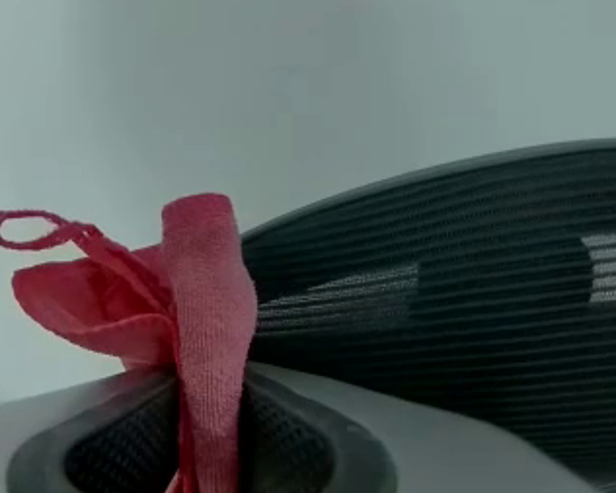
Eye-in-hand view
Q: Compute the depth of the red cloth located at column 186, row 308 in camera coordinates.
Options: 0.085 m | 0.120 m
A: 0.085 m
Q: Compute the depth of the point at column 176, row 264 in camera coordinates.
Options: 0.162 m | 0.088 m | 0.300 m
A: 0.088 m
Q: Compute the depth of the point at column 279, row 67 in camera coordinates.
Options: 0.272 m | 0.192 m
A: 0.192 m
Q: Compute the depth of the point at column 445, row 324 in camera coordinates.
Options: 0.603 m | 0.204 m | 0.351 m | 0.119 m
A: 0.119 m
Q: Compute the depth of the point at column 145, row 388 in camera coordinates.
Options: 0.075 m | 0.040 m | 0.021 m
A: 0.075 m
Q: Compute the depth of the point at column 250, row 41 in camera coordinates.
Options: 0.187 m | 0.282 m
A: 0.187 m
